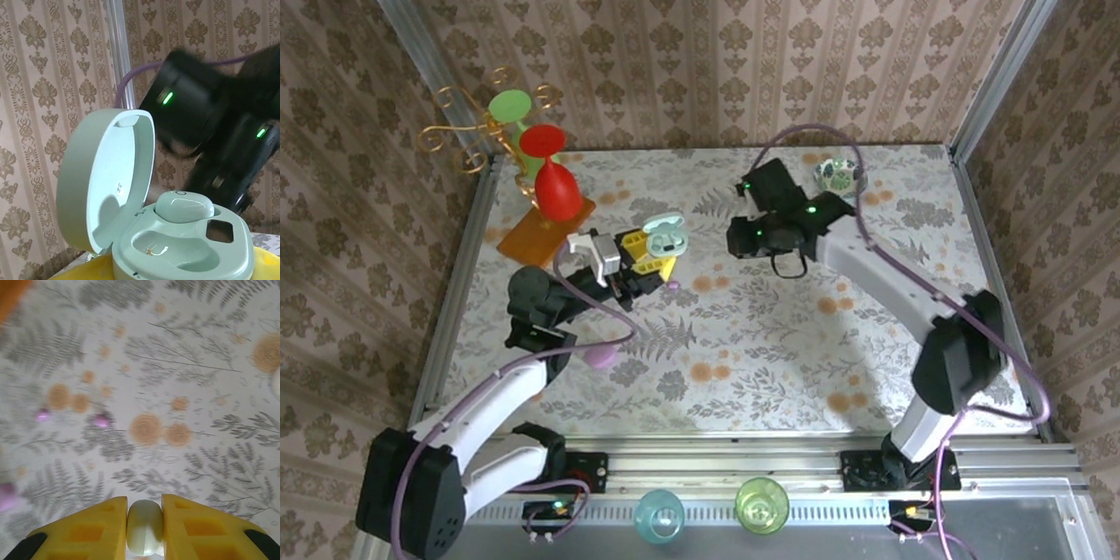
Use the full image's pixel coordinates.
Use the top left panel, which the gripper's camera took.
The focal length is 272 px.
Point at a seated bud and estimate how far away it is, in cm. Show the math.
Position in the image: (183, 206)
Edge pixels: (155, 207), (213, 207)
Size in the image = 213 - 155 = 58 px
True size ≈ 2.0 cm
Depth = focal length × true size / size in the image = 272 × 2.0 / 58 = 9.4 cm
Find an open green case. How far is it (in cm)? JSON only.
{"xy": [185, 274], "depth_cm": 6.0}
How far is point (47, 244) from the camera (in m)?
0.658
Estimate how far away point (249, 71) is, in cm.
24.8
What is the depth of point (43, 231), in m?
0.648
